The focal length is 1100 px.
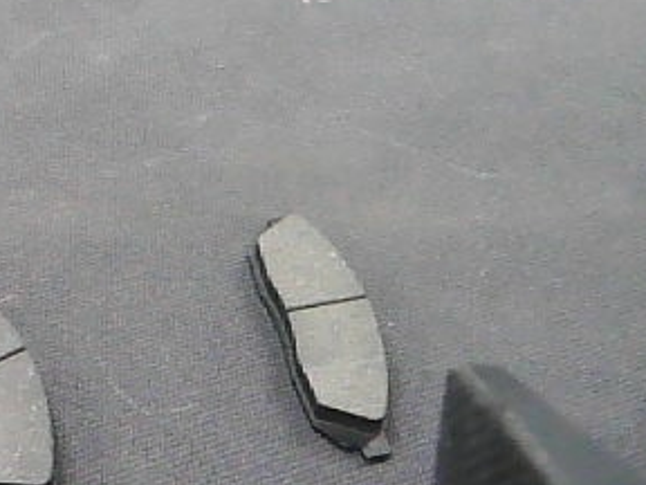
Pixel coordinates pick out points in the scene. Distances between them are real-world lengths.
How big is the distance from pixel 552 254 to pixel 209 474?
0.590 ft

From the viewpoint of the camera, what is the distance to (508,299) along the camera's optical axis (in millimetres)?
458

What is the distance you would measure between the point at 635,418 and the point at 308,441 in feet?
0.39

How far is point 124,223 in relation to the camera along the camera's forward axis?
0.46m

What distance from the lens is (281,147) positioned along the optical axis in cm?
50.8

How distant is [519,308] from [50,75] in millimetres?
247

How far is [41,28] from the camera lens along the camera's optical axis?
555mm

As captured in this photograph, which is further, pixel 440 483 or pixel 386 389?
pixel 386 389

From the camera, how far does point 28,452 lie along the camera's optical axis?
365 mm

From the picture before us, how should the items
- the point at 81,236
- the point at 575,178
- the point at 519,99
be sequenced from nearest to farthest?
the point at 81,236 < the point at 575,178 < the point at 519,99

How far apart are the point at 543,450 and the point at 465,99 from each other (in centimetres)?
45.7

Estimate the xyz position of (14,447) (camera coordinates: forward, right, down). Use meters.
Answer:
(0.365, -0.103, 0.069)

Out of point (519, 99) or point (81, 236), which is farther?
point (519, 99)

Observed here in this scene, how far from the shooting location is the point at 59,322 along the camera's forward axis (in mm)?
421

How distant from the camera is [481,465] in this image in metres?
0.11

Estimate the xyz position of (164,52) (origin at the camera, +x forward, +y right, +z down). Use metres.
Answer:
(0.550, -0.079, -0.096)

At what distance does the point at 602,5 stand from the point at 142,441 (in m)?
0.37

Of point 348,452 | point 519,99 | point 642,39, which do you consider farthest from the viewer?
point 642,39

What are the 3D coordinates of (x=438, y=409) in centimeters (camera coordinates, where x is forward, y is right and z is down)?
(41.5, 4.1, 6.0)

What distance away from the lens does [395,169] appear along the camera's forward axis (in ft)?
1.66

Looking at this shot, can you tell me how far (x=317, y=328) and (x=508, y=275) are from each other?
0.305ft

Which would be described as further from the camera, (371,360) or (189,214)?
(189,214)

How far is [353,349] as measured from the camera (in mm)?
414
